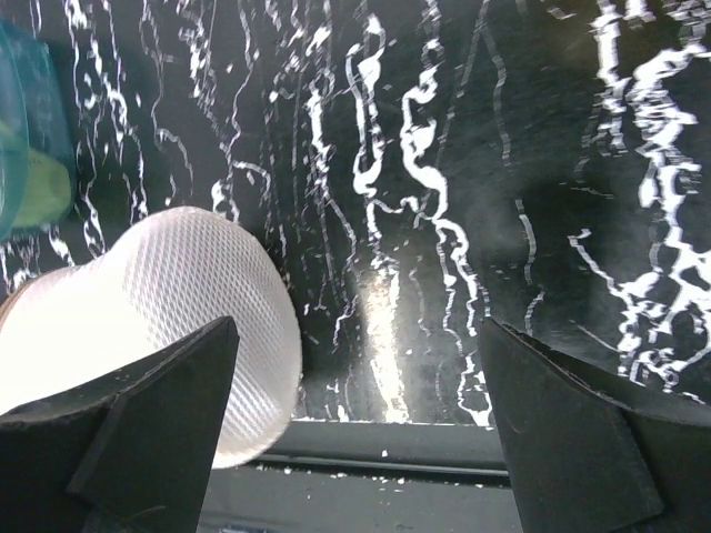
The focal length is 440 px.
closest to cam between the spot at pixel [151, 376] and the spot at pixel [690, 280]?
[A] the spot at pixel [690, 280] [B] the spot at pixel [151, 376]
B
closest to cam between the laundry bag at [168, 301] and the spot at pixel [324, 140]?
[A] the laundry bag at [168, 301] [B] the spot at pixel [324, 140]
A
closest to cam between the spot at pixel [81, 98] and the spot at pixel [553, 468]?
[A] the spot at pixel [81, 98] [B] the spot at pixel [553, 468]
B
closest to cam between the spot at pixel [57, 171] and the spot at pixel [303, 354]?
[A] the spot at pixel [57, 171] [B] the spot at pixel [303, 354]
B
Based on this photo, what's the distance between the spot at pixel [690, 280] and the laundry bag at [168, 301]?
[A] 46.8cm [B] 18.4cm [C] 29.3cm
C
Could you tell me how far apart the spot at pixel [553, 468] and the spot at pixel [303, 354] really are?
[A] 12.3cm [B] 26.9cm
B
